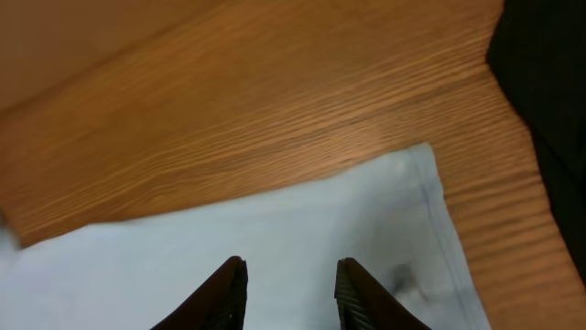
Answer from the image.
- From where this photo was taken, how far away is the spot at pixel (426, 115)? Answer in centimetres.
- 24.7 centimetres
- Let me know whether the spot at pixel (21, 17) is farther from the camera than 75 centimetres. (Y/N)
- N
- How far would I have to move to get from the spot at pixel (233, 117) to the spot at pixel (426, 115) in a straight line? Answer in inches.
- 6.8 inches
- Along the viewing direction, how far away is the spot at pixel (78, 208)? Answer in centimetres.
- 32.5 centimetres
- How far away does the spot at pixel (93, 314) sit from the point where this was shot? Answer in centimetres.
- 30.4 centimetres
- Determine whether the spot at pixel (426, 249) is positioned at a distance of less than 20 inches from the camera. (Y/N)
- Y
